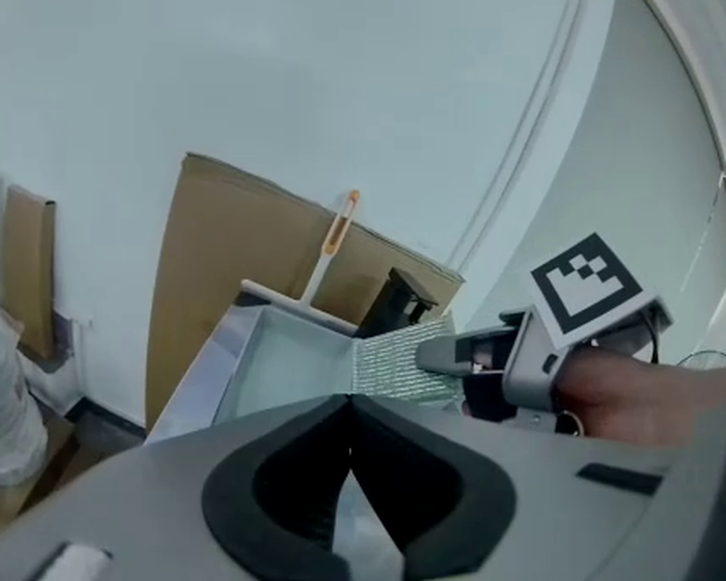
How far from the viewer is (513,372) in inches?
5.65

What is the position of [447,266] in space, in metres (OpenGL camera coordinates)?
(0.188, 0.052, -0.560)

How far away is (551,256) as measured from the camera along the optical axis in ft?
0.504

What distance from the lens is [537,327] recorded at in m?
0.143

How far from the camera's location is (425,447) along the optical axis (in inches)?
2.70

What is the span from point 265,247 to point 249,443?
44.7 cm

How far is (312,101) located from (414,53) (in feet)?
0.715

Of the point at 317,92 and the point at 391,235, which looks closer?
the point at 317,92

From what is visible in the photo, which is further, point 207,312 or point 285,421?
point 207,312

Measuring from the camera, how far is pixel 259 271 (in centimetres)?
48.3

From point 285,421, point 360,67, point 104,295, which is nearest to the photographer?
point 285,421

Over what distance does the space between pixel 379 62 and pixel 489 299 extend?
24.73 inches

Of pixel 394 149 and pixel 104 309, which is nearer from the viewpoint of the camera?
pixel 394 149

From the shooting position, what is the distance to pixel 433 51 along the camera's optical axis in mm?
370

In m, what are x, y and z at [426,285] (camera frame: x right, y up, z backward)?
(0.135, 0.010, -0.537)

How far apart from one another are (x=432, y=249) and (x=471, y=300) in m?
0.159

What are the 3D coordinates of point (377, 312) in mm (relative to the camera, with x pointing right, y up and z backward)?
(25, -39, -448)

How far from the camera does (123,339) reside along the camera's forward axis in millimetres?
531

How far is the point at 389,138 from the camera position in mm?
431

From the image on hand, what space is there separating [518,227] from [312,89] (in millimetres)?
511

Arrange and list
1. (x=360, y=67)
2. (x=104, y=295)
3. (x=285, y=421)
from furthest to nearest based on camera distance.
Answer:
(x=104, y=295)
(x=360, y=67)
(x=285, y=421)

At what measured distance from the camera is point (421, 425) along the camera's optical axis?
8.2 cm

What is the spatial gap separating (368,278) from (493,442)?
455 mm
